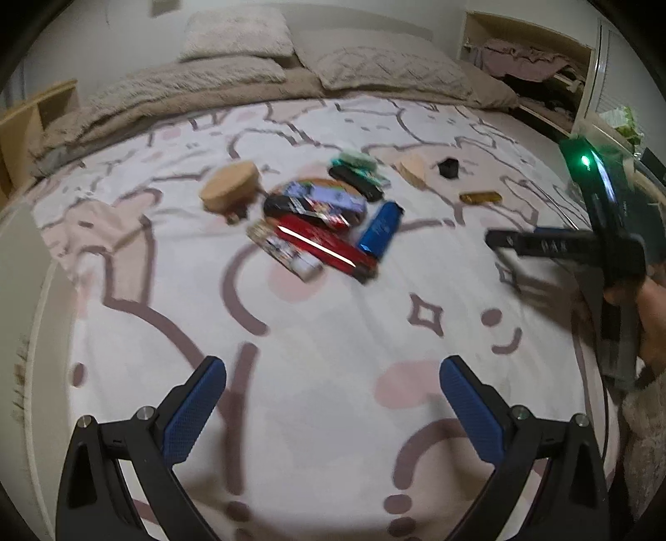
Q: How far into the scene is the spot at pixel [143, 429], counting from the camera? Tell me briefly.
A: The depth of the spot at pixel [143, 429] is 0.054 m.
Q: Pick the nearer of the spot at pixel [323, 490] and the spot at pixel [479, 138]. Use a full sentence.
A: Comparing the spot at pixel [323, 490] with the spot at pixel [479, 138], the nearer to the camera is the spot at pixel [323, 490].
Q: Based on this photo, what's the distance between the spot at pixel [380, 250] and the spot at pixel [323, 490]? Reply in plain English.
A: Straight-line distance, the spot at pixel [380, 250] to the spot at pixel [323, 490]: 0.165 m.
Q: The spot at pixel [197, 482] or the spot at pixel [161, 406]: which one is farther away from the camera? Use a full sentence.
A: Of the spot at pixel [197, 482] and the spot at pixel [161, 406], the more distant from the viewpoint is the spot at pixel [197, 482].
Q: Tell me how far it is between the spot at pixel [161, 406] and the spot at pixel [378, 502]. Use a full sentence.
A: distance from the spot at pixel [161, 406] to the spot at pixel [378, 502] is roughly 0.106 m
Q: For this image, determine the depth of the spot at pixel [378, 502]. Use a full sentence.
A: The spot at pixel [378, 502] has a depth from the camera of 0.089 m.
